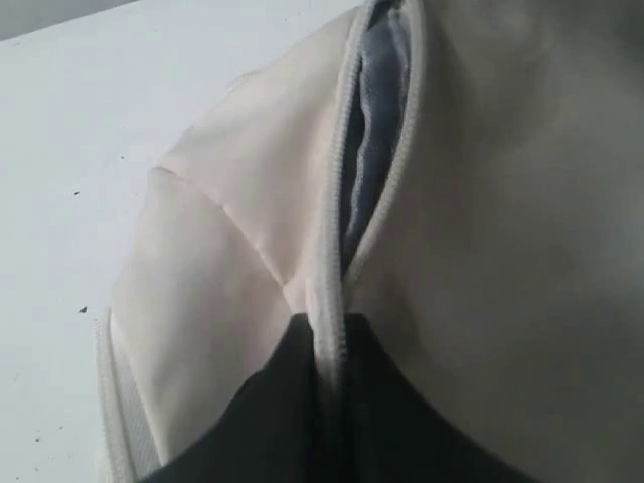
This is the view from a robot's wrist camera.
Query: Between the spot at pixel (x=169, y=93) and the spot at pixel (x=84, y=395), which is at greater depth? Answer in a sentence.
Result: The spot at pixel (x=169, y=93) is the more distant one.
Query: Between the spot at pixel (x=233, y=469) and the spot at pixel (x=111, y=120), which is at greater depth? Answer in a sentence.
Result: The spot at pixel (x=111, y=120) is the more distant one.
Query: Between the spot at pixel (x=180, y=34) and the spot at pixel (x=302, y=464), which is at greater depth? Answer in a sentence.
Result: The spot at pixel (x=180, y=34) is the more distant one.
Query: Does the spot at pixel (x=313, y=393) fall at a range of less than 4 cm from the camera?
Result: no
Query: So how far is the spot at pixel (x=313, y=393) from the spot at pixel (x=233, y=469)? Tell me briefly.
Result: Approximately 2.7 cm.
